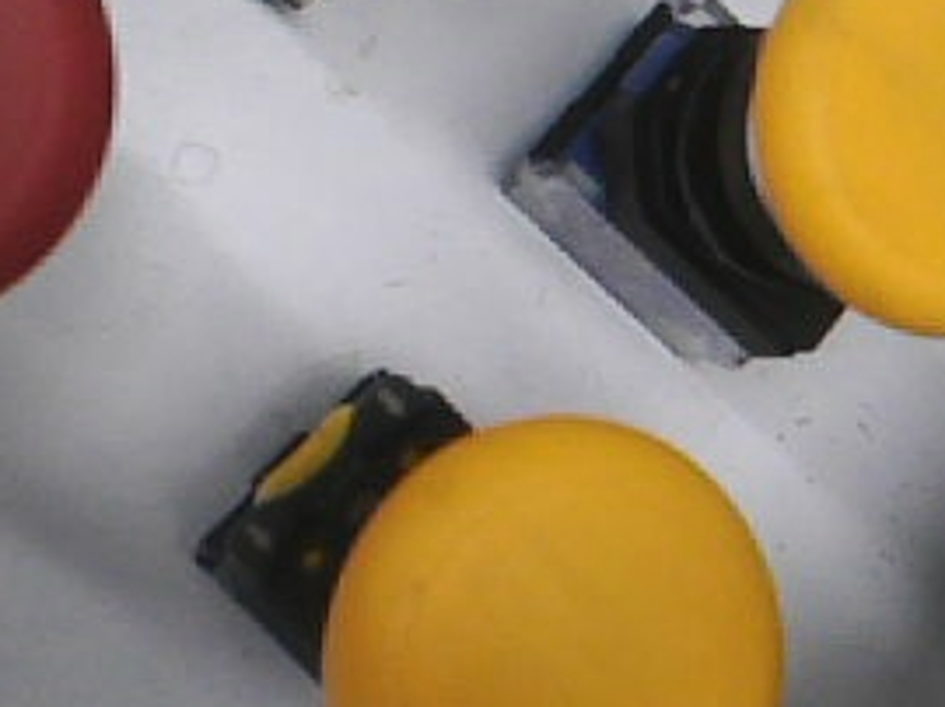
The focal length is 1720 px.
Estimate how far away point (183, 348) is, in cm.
20.4
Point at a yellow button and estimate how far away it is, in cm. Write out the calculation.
Location: (554, 642)
Endpoints: (327, 661), (782, 661)
Span in the image = 782 − 327 = 455 px
True span ≈ 3.8 cm
Depth = focal length × true span ÷ span in the image = 1720 × 3.8 ÷ 455 = 14.4 cm
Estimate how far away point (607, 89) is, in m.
0.203
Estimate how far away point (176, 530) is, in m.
0.203
